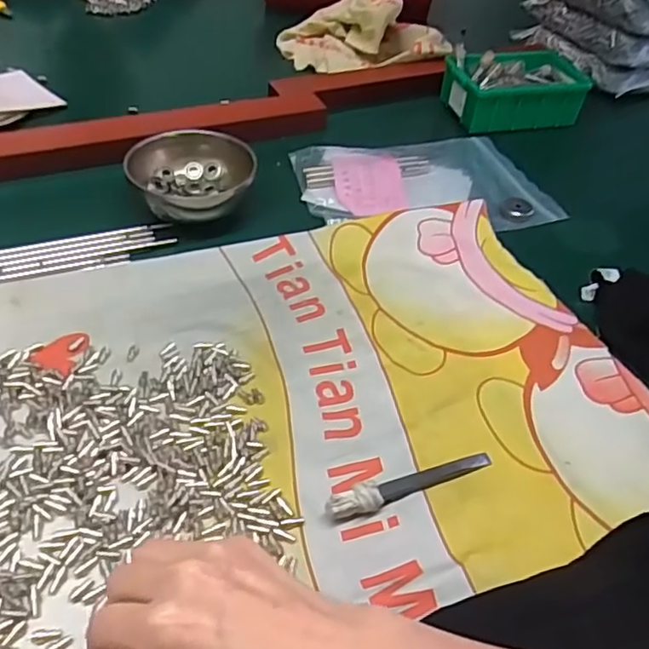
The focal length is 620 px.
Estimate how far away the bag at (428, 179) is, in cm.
60.8
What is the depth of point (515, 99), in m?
0.681
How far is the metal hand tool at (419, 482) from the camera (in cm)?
36.0
